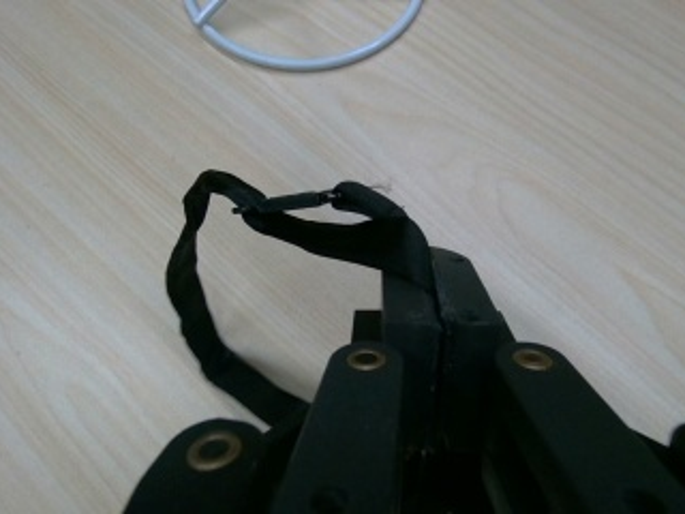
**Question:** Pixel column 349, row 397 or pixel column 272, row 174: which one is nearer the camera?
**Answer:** pixel column 349, row 397

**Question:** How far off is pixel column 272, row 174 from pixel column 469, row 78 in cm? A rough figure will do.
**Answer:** 11 centimeters

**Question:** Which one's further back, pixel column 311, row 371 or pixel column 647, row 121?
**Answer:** pixel column 647, row 121

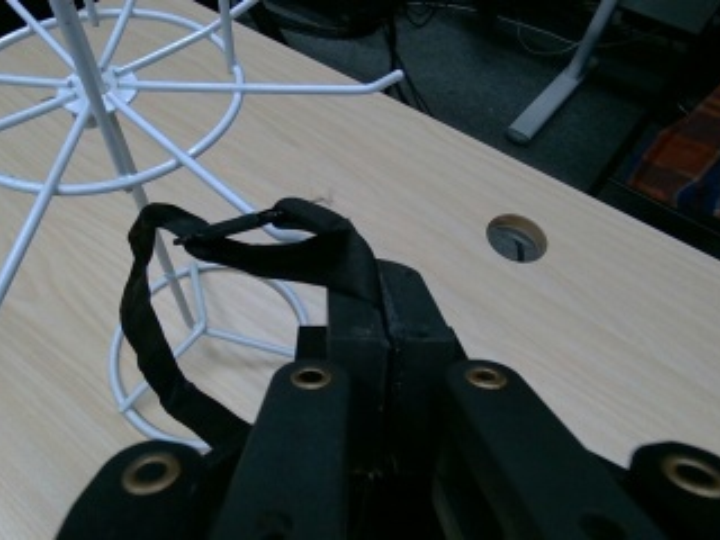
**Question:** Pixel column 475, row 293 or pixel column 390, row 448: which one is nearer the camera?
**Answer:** pixel column 390, row 448

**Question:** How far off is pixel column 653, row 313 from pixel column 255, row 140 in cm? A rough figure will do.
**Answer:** 36 centimeters

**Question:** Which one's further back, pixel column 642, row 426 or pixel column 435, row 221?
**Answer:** pixel column 435, row 221

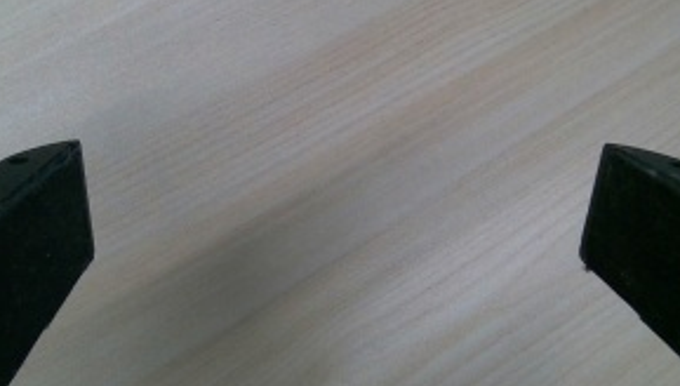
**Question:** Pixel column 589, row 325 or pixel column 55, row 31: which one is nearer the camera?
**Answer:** pixel column 55, row 31

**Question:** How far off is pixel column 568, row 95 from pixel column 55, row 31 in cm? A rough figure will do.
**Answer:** 17 centimeters

